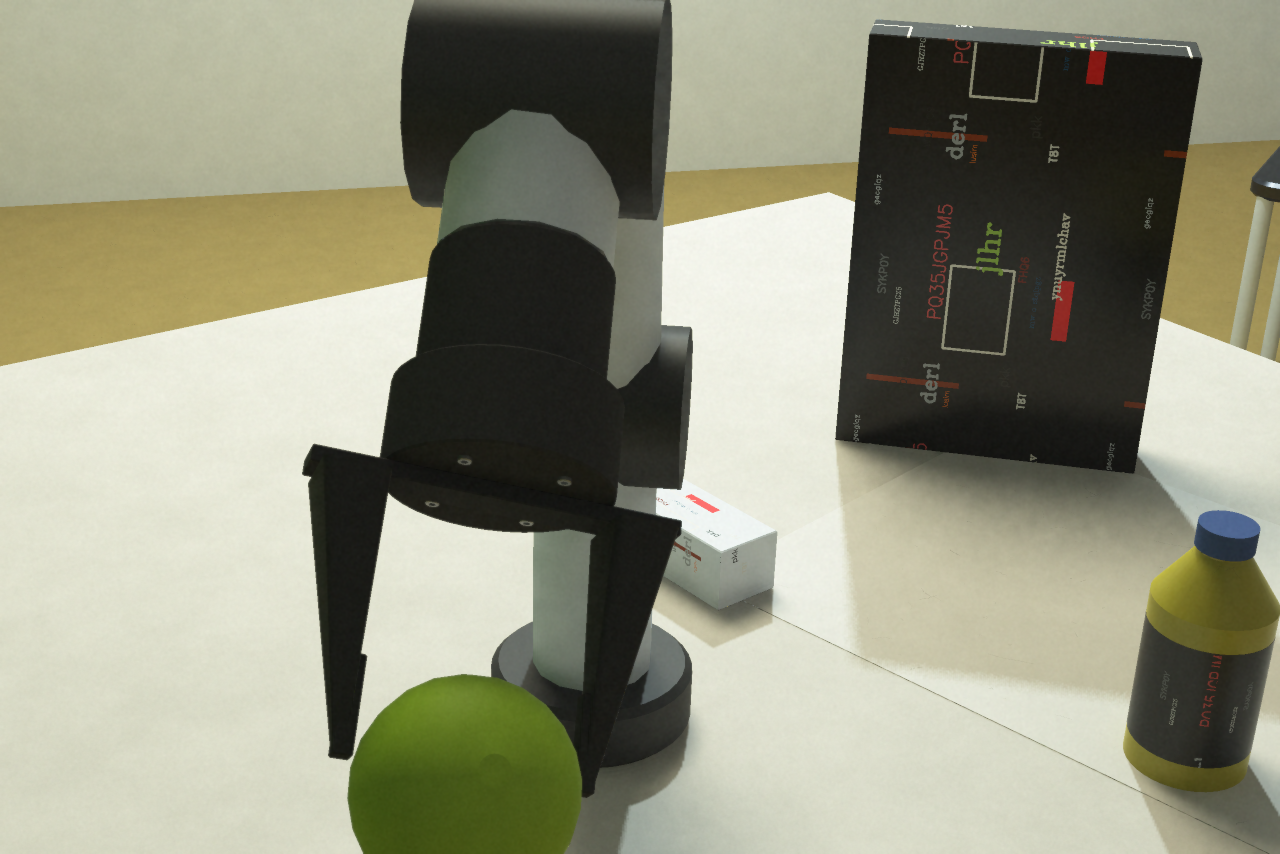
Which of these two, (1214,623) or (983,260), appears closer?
(1214,623)

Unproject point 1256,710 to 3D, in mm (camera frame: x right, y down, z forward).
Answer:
(316, 145, 896)

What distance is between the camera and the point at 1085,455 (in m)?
1.245

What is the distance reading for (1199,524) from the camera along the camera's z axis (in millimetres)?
874

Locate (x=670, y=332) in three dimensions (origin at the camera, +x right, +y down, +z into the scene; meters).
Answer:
(0.015, -0.046, 0.856)

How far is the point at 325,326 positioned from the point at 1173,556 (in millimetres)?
708

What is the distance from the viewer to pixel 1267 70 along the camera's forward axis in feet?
15.434

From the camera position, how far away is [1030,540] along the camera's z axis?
1149 millimetres

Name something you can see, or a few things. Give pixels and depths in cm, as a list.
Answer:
- box (1012, 240): 119.3 cm

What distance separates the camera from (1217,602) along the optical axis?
2.842 ft

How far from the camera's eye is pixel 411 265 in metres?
3.679

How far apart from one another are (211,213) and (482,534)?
3.001 m

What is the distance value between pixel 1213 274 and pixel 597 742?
11.406 ft

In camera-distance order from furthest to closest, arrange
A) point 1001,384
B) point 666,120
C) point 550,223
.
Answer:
point 1001,384, point 666,120, point 550,223

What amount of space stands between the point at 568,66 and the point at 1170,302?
320.5 cm

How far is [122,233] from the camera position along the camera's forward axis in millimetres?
3811

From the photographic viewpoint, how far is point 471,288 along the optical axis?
1.913 feet

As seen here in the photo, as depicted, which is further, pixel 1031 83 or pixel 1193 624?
pixel 1031 83
